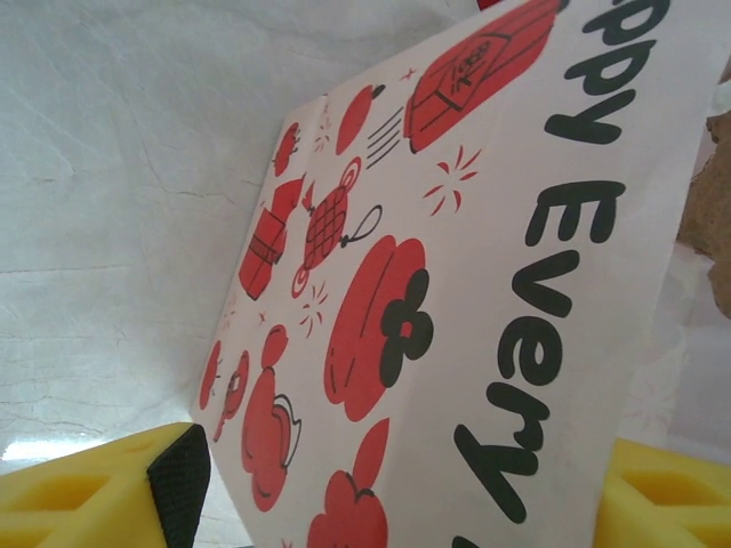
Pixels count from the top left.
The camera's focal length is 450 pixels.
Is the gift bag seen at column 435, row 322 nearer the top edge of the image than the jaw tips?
Yes.
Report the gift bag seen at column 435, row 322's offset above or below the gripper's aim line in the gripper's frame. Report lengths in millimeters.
Nudge it 15mm up.
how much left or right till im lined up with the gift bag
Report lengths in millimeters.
Roughly 17mm right.
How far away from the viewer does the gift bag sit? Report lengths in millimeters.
Its depth is about 107mm.
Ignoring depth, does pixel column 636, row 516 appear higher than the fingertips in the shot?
No.
